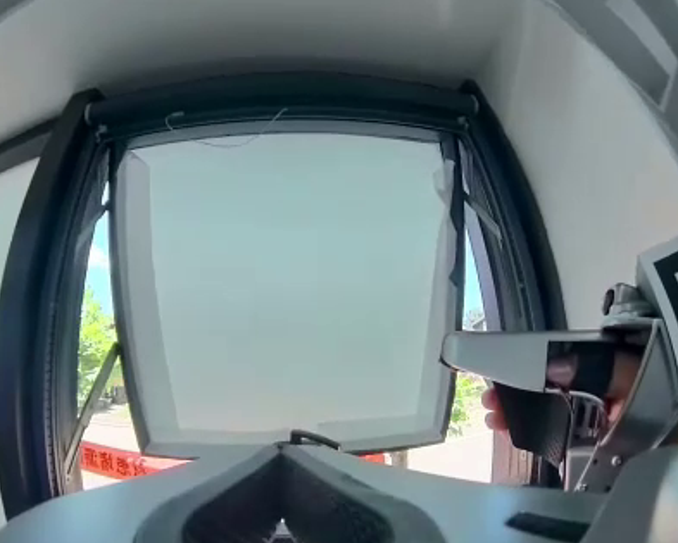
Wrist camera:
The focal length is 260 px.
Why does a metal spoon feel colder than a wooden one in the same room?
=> Metal conducts heat away from your hand faster than wood does.
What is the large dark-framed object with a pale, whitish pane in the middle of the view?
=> A window
Can you tell how far the surface at 511,304 is from the camera, in cm? Tell me briefly.
=> Close to 48.2 centimeters.
what is distance between the surface at 237,261 and the sash seen at 285,292
Measure in cm. Tell me briefly.
=> Estimated: 12.6 centimeters.
Tell me the distance from the viewpoint to the sash seen at 285,292. Measure in cm. Tell me briefly.
=> Estimated at 55.3 centimeters.
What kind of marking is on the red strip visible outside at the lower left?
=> It has dark written characters on it that look like Chinese.
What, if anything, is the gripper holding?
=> Nothing
How far back from the lens is the surface at 373,135, in cm? Tell me briefly.
=> The camera is 60.2 centimeters from the surface at 373,135.
